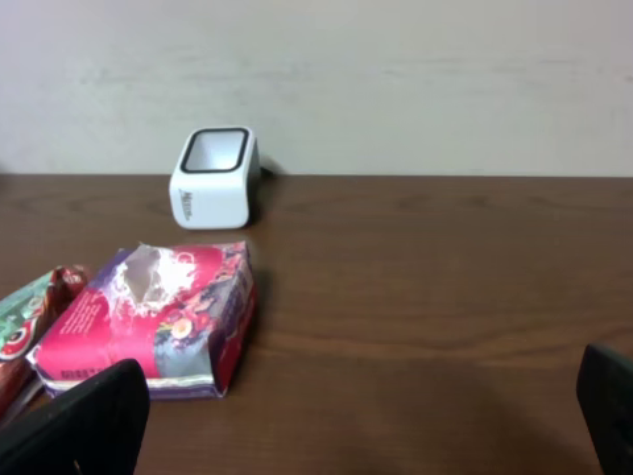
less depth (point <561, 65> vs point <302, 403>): Point <302, 403>.
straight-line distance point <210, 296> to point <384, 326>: 14 cm.
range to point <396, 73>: 54 cm.
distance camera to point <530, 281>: 37 cm.
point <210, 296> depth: 31 cm.
